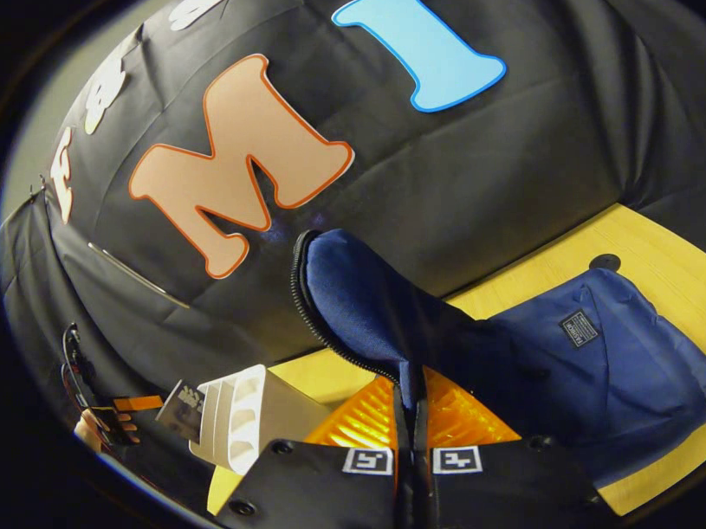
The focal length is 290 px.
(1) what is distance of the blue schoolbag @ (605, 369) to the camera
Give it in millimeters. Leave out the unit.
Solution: 161
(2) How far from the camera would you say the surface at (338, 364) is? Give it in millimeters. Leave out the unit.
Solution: 540
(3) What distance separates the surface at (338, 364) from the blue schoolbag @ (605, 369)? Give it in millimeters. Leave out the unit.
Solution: 476
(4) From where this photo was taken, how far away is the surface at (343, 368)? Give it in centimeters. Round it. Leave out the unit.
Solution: 52
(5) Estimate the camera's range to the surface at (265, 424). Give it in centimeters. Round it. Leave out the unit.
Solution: 29
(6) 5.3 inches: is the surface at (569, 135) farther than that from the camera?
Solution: yes
